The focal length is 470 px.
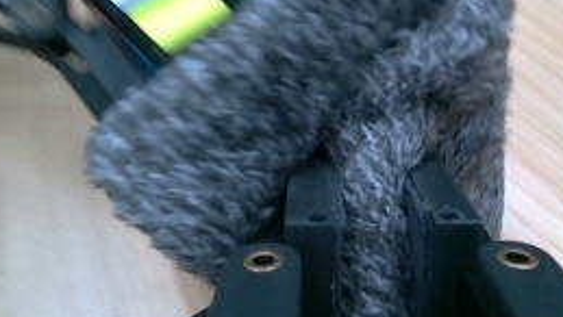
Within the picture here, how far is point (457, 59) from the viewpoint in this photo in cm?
8.7

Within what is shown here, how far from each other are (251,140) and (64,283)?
0.501ft

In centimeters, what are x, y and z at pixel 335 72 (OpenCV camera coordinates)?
(1.0, -1.6, 8.6)

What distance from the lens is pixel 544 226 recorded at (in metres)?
0.211

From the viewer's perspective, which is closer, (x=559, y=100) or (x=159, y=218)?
(x=159, y=218)

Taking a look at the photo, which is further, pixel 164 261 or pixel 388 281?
pixel 164 261

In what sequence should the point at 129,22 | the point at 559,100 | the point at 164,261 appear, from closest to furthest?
the point at 129,22, the point at 164,261, the point at 559,100

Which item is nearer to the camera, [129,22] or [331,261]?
[331,261]

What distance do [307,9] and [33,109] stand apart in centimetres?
23.0

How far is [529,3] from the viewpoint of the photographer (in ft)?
1.081

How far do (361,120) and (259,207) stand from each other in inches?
0.99

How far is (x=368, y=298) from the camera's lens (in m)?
0.080

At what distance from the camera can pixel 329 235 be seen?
74mm

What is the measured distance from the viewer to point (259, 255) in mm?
71

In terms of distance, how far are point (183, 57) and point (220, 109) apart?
0.011 meters

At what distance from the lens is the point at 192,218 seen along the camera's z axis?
8.4 centimetres

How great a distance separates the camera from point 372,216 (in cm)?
8.3

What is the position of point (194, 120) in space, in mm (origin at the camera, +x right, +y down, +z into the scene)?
(-15, -7, 83)

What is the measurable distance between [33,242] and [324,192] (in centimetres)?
17.6

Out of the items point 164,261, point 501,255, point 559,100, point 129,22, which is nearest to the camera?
point 501,255

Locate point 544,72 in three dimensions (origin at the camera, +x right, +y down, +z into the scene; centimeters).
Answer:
(16.4, -5.4, 28.1)

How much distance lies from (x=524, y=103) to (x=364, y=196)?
0.224 m

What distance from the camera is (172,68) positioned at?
3.26 inches
